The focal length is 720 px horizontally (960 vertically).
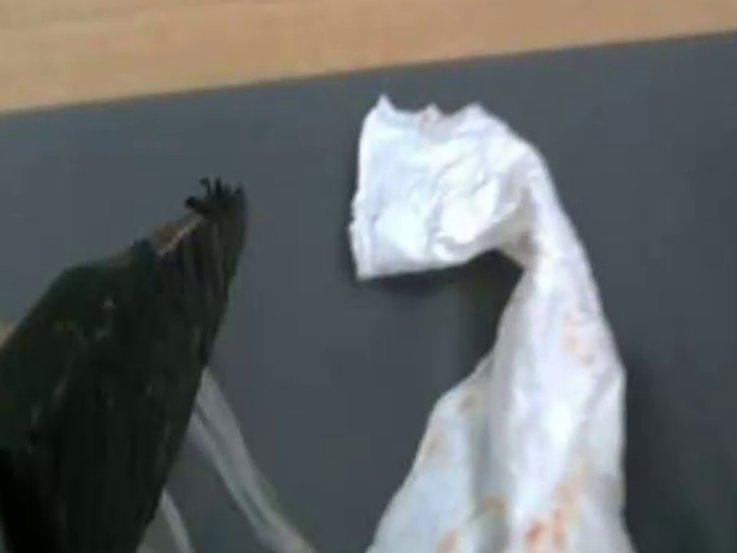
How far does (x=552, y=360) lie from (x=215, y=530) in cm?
7.4

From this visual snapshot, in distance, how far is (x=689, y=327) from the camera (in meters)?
0.163

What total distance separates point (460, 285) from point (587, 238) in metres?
0.035

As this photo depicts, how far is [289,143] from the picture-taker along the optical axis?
0.203 m

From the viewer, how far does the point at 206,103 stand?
0.212m

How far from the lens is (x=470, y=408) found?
15.0 centimetres

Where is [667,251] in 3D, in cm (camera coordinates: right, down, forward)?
(7.6, -0.5, 17.3)

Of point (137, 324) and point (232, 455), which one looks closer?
point (137, 324)

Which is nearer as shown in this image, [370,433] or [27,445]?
[27,445]

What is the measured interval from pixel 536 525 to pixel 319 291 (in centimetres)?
7.4

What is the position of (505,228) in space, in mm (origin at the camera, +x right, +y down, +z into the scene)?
(32, -9, 163)

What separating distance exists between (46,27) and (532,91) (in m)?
0.151

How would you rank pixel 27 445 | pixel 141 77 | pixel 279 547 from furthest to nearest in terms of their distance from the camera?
pixel 141 77 > pixel 279 547 > pixel 27 445

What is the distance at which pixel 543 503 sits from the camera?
128 millimetres

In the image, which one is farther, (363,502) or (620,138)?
(620,138)

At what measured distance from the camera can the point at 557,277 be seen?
0.147 metres

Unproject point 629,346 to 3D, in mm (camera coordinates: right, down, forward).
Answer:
(62, 13, 163)

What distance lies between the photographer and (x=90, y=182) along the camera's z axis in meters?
0.204

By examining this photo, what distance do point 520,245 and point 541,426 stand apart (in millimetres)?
38

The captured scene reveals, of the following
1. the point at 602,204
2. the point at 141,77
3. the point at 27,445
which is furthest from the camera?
the point at 141,77

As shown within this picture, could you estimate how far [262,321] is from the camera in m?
0.178

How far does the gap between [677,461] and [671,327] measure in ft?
0.085

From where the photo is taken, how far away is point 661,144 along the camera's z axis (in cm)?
18.9
